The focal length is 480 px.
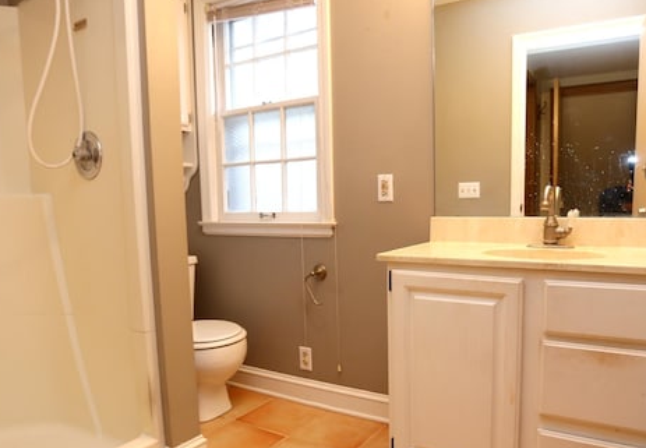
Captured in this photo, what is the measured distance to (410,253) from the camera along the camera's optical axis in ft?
5.43

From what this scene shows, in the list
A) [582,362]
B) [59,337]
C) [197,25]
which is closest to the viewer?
[582,362]

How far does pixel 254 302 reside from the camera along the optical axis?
8.60ft

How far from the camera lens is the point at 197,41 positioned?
2684mm

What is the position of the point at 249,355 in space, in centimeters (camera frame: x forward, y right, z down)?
(268, -41, 74)

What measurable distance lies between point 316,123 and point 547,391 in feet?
5.09

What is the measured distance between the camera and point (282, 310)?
252 cm

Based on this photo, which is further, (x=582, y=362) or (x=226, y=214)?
(x=226, y=214)

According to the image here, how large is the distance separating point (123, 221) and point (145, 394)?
2.13 ft

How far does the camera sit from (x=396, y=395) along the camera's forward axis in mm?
1655

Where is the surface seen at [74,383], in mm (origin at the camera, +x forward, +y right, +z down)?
(2055, -1063, 684)

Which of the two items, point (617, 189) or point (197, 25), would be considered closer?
point (617, 189)

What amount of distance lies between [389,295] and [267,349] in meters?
1.16

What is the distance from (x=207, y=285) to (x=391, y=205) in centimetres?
126

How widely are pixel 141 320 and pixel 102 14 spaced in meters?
1.12

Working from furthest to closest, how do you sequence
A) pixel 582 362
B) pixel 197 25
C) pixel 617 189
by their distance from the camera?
pixel 197 25, pixel 617 189, pixel 582 362

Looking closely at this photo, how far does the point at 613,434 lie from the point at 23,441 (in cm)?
220

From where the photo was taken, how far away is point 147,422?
1791 mm

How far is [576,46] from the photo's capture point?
1808 mm

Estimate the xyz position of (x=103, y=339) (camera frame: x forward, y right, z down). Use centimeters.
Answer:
(195, -89, 47)

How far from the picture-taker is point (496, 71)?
1.96 m

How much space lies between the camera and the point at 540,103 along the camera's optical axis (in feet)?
6.15

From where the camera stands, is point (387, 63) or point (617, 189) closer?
point (617, 189)
